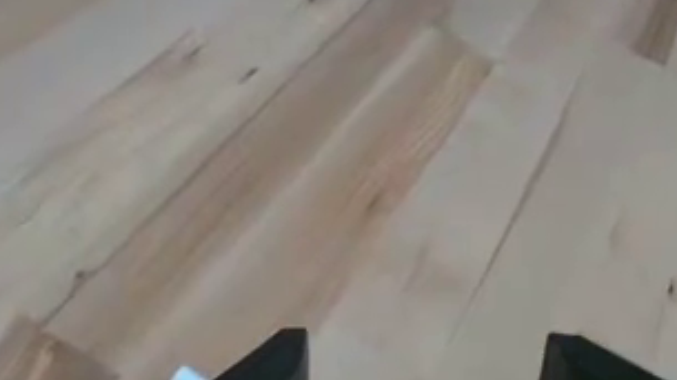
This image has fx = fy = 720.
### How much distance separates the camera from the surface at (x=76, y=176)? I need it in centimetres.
27.9 centimeters

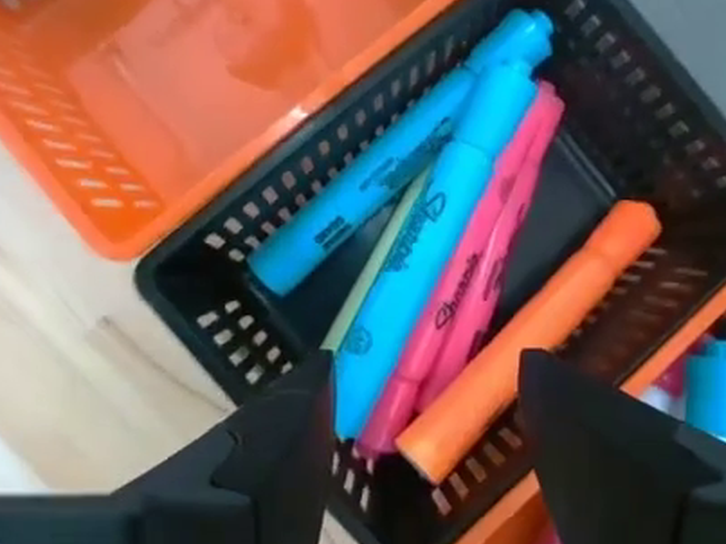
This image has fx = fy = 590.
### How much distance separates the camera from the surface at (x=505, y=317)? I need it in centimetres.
20.9 centimeters

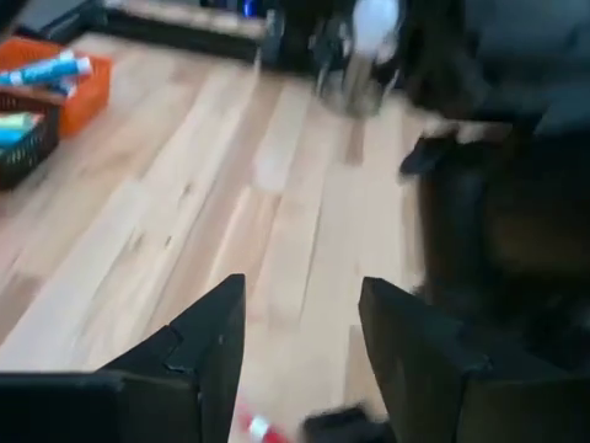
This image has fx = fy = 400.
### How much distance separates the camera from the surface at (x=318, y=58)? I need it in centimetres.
64.7 centimeters

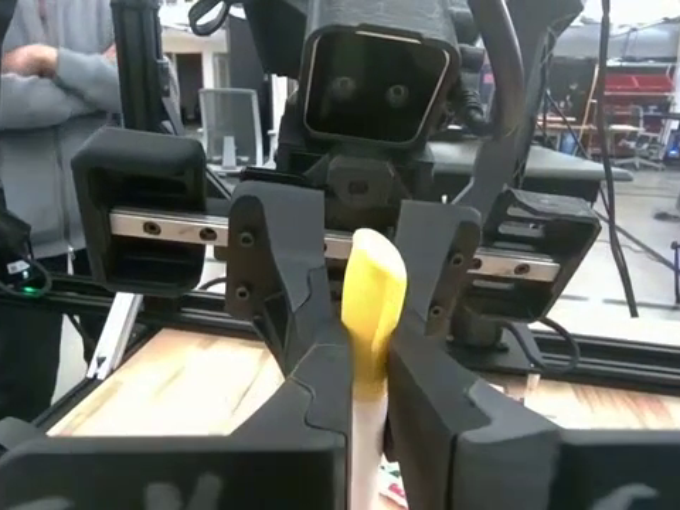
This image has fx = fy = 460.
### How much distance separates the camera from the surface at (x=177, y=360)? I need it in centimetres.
47.6 centimeters

